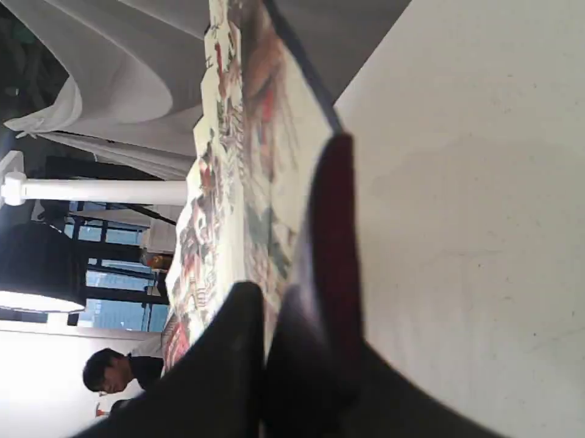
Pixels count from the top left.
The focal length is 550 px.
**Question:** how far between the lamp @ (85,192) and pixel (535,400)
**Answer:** approx. 493 millimeters

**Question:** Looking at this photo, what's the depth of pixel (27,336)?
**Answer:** approx. 3837 millimeters

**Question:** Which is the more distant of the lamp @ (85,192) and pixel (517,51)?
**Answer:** the lamp @ (85,192)

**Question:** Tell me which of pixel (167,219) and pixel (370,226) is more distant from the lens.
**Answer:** pixel (167,219)

